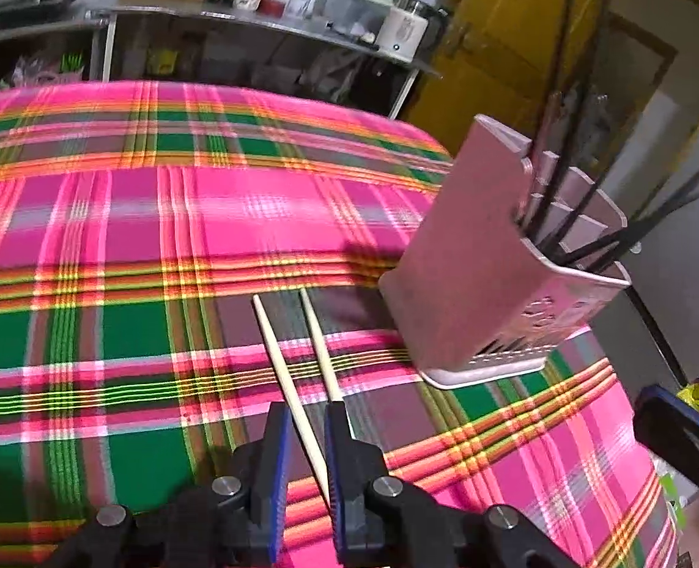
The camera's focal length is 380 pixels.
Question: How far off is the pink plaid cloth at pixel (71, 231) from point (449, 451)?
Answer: 27.3 centimeters

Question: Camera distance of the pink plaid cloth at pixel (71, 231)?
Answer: 19.2 centimeters

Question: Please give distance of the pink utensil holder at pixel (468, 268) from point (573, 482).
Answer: 19.1 centimeters

